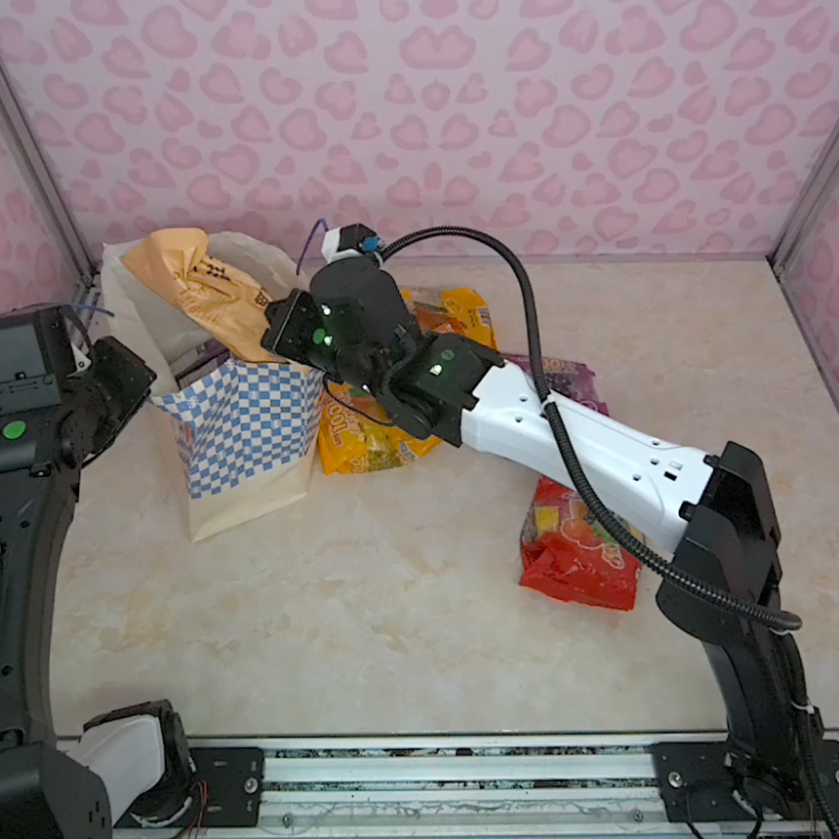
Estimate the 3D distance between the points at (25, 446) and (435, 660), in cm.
53.1
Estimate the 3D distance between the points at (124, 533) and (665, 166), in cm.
93.6
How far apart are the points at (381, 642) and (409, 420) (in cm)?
38.8
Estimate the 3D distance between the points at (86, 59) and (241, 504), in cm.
62.3
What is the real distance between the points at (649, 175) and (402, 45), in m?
0.446
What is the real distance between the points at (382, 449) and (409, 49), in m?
0.537
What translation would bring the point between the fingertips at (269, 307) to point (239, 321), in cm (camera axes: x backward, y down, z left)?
-1.4, 1.4, 3.5
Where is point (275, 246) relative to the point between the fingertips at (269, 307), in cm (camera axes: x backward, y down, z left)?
-11.3, -7.8, 1.2
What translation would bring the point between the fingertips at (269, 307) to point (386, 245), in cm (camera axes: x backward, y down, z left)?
7.5, -5.8, -12.6
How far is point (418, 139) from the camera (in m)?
1.087
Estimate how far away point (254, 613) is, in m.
0.866
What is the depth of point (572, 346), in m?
1.111
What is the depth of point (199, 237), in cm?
75.4
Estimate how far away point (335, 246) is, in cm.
71.9
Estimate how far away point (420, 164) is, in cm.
112.1
